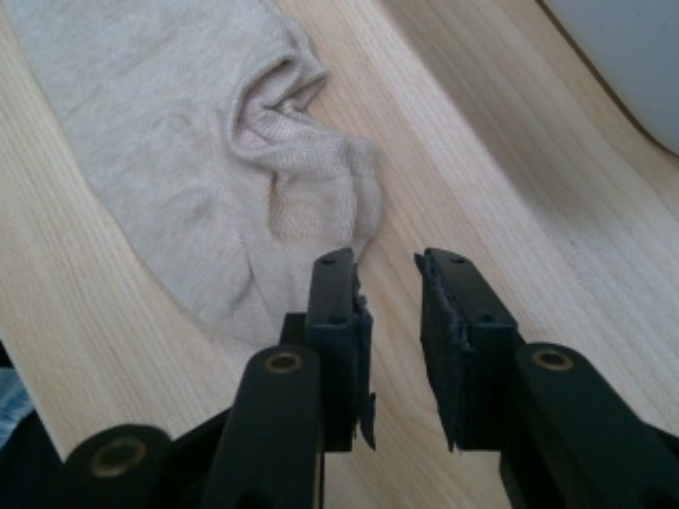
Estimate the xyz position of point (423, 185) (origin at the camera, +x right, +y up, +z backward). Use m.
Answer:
(0.028, 0.023, -0.155)

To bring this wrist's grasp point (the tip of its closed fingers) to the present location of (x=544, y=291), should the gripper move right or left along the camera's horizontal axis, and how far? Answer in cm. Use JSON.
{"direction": "right", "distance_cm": 5.5}

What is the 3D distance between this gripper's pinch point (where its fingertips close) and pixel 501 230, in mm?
60

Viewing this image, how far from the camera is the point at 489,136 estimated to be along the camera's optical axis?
0.15m

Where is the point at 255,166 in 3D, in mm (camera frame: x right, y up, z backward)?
(-29, 31, -161)

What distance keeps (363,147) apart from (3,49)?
0.465 ft

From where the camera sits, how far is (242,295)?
0.16 metres

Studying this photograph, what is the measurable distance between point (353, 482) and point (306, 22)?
0.518 feet

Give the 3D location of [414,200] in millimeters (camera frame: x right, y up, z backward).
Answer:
(25, 18, -155)

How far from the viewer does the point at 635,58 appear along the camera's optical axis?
130mm

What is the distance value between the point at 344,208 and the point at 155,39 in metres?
0.10

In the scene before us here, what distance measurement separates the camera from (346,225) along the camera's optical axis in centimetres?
15.5

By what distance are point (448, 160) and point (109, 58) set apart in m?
0.13

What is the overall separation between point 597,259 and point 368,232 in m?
0.07

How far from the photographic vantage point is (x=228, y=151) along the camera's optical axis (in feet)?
0.53

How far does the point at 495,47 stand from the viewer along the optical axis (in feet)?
0.52

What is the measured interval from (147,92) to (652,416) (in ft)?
0.66

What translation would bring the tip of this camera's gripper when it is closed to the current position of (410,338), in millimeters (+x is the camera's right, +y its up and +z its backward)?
(12, -21, -38)

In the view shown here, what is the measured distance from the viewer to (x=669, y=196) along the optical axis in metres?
0.15

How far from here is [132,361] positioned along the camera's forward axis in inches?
6.17

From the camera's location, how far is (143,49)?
0.557 feet

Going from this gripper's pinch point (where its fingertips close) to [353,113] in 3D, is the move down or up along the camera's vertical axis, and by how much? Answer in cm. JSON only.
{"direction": "up", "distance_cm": 5.5}
